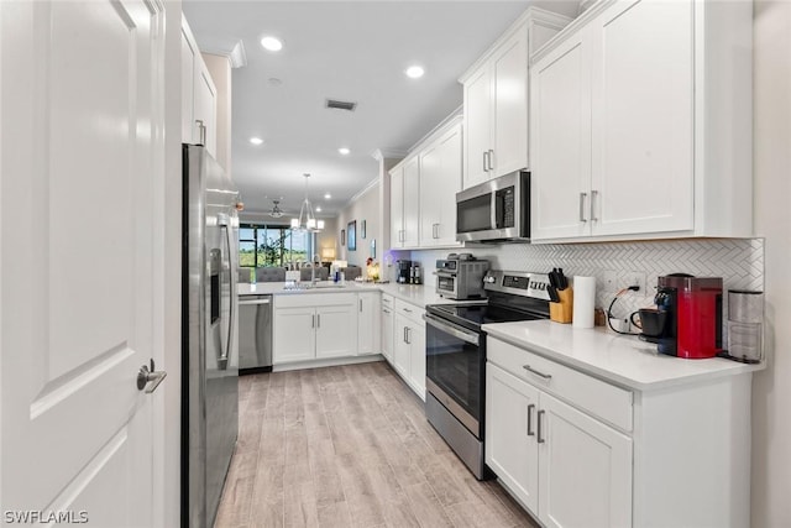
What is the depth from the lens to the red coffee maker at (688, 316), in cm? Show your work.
Edges: (683, 273), (683, 358)
Physical span parallel to the image plane ≈ 31.9 cm
Apparent span = 358 − 273 = 85 px
Focal length ≈ 360 px
Depth = focal length × physical span ÷ apparent span = 360 × 31.9 ÷ 85 = 135.1 cm
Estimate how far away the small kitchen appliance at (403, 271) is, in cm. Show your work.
Edges: (404, 259), (403, 284)
Physical span parallel to the image plane ≈ 32.7 cm
Apparent span = √((404 − 403)² + (284 − 259)²) = 25 px
Depth = focal length × physical span ÷ apparent span = 360 × 32.7 ÷ 25 = 470.9 cm
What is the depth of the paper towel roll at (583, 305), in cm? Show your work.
Edges: (584, 275), (583, 328)
Physical span parallel to the image plane ≈ 27.5 cm
Apparent span = √((584 − 583)² + (328 − 275)²) = 53 px
Depth = focal length × physical span ÷ apparent span = 360 × 27.5 ÷ 53 = 186.8 cm
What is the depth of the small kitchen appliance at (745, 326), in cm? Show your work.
Edges: (747, 290), (745, 362)
Physical span parallel to the image plane ≈ 25.7 cm
Apparent span = √((747 − 745)² + (362 − 290)²) = 72 px
Depth = focal length × physical span ÷ apparent span = 360 × 25.7 ÷ 72 = 128.5 cm
